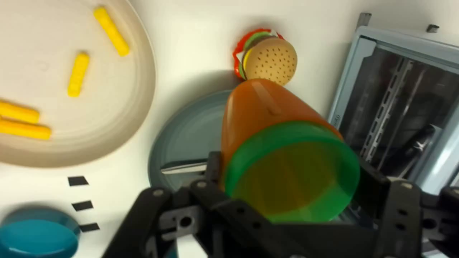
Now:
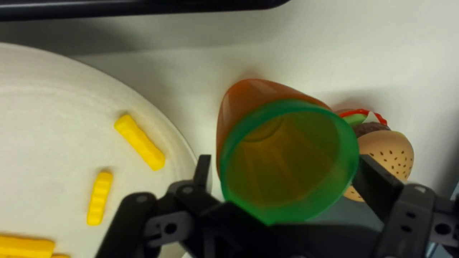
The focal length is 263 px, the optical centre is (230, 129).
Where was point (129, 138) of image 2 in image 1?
[104, 25]
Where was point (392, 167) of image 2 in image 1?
[279, 59]
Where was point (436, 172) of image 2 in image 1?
[326, 92]
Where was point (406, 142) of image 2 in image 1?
[290, 45]
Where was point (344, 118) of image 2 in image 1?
[256, 32]
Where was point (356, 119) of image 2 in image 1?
[263, 33]
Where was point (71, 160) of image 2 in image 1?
[58, 41]
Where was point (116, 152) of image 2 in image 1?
[92, 39]
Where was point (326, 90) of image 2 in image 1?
[245, 12]
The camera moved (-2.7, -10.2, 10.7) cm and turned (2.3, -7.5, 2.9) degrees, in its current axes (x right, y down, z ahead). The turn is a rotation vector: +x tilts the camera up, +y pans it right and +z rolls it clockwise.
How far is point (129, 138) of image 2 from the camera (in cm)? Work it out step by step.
In image 1: (104, 25)
Lens distortion: small
Without the rotation = (104, 25) rotated by (-2.3, 7.5, -2.9) degrees = (141, 47)
Shift in y = 47 - 138 = -91 px
Pixels from centre = 47 - 129 = -82 px
Depth = (focal length · move down - pixels from centre · move ahead) / shift = (263 · (-10.2) - (-82) · 10.7) / (-91) = (-2682.6 - (-877.4)) / (-91) = -1805.2 / (-91) = 19.8 cm
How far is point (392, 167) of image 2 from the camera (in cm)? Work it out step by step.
In image 1: (279, 59)
Lens distortion: small
Without the rotation = (279, 59) rotated by (-2.3, 7.5, -2.9) degrees = (312, 65)
Shift in y = 65 - 167 = -102 px
Pixels from centre = 65 - 129 = -64 px
Depth = (focal length · move down - pixels from centre · move ahead) / shift = (263 · (-10.2) - (-64) · 10.7) / (-102) = (-2682.6 - (-684.8)) / (-102) = -1997.8 / (-102) = 19.6 cm
